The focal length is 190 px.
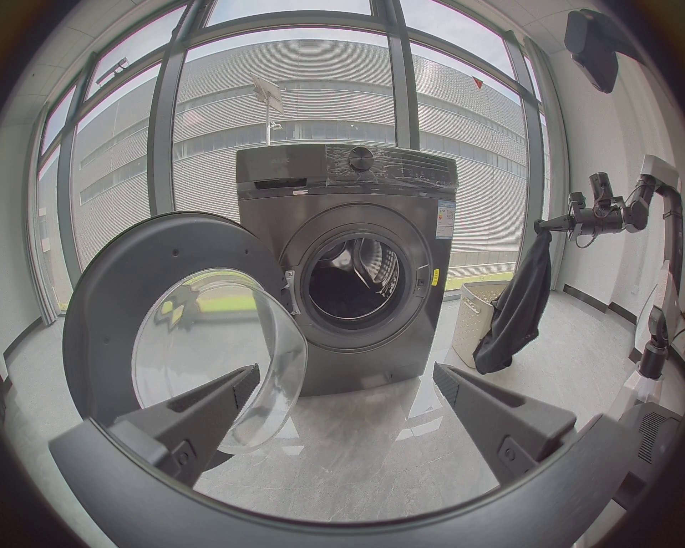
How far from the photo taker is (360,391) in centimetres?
67.5

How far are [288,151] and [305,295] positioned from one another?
1.203ft

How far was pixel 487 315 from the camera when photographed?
0.617 m

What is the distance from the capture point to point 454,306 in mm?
1268

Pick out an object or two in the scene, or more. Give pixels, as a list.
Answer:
- washing machine (357, 263)

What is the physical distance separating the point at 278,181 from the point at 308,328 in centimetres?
40.7

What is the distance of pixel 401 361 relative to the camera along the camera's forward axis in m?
0.648

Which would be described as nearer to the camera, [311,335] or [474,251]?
[311,335]

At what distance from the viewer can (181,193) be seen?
2.845 ft

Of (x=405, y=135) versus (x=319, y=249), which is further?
(x=405, y=135)

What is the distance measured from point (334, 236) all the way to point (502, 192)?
5.510ft

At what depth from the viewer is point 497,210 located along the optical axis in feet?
4.069

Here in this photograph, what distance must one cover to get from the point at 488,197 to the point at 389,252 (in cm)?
134.7

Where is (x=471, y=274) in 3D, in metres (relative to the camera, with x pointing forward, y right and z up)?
(1.413, 1.127, -0.009)

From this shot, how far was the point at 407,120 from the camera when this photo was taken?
81.5 centimetres

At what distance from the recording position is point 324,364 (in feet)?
1.933

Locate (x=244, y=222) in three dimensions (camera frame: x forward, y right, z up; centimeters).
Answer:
(40.7, -23.5, 12.5)

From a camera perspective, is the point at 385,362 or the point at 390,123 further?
the point at 390,123
